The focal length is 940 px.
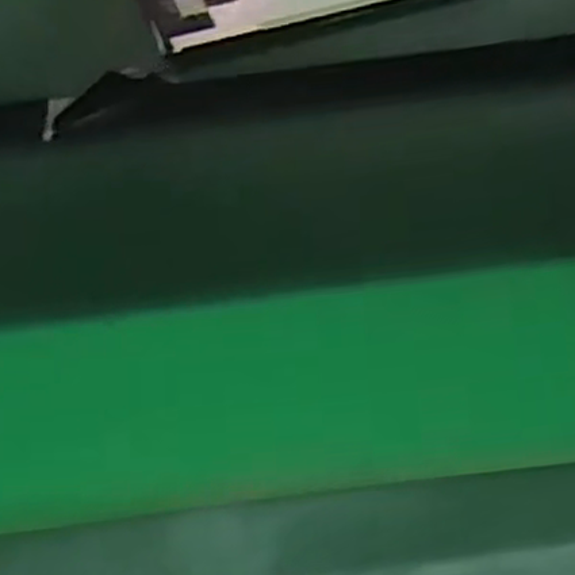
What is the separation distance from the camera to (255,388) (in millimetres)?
646

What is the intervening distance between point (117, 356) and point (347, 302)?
0.532 feet

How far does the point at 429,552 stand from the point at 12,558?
0.186 metres

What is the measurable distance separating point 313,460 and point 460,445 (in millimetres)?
99

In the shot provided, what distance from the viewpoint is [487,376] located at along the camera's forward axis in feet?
2.012

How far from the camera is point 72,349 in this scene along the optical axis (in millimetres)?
627

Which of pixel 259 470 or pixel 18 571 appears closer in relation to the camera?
pixel 18 571

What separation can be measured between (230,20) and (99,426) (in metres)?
0.318

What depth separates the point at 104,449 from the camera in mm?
624

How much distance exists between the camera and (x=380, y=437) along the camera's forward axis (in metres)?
0.627

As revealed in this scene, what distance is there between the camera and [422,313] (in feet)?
2.082

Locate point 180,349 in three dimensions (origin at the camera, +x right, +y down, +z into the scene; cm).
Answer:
(-7.4, 4.3, 64.5)

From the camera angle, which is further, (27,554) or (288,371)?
(288,371)

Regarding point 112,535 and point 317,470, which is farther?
point 317,470

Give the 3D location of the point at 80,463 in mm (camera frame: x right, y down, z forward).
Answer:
(-138, 118, 619)

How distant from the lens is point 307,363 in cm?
64.6

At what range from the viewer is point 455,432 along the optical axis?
2.015 ft

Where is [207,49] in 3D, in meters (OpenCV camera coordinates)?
(-0.059, -0.175, 0.699)

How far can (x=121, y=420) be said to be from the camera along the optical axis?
0.630 metres

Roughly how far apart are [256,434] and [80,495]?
125mm

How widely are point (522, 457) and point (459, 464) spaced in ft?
0.134
